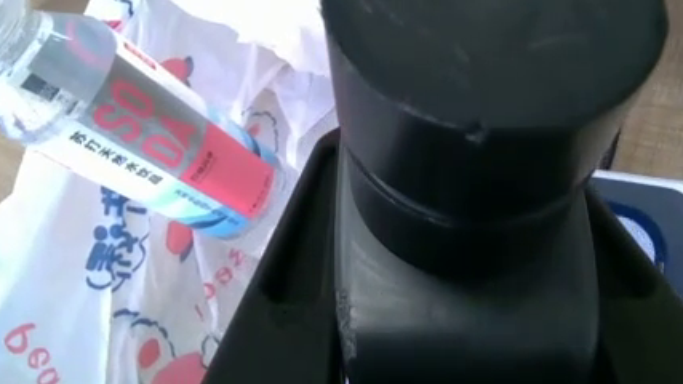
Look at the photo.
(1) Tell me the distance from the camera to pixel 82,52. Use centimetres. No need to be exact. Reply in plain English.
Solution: The image puts pixel 82,52 at a depth of 19 centimeters.
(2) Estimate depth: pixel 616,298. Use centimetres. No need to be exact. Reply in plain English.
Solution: From the lens, pixel 616,298 is about 8 centimeters away.
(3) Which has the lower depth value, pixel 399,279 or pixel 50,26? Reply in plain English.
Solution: Of pixel 399,279 and pixel 50,26, the lower depth value goes to pixel 399,279.
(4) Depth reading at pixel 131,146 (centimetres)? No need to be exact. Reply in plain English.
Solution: The scene depth at pixel 131,146 is 22 centimeters.
